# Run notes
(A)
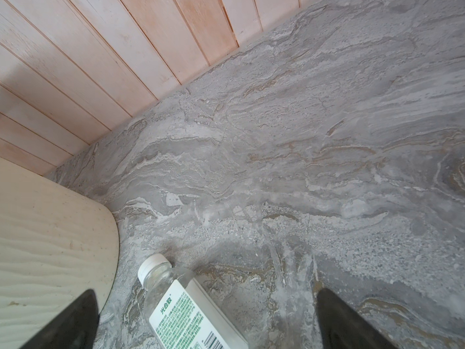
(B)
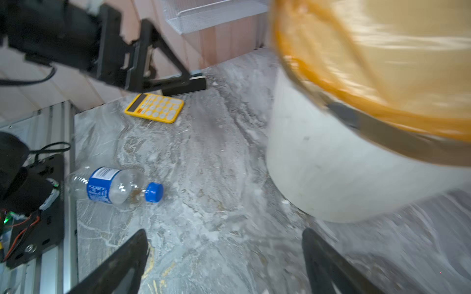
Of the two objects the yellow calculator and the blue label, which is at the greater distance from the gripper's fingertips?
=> the yellow calculator
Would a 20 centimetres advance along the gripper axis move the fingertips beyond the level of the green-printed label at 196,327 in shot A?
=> yes
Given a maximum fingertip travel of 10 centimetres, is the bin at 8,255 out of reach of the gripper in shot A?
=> yes
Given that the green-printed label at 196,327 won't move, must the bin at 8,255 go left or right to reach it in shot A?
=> right
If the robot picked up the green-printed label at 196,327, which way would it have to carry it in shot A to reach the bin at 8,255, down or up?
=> up
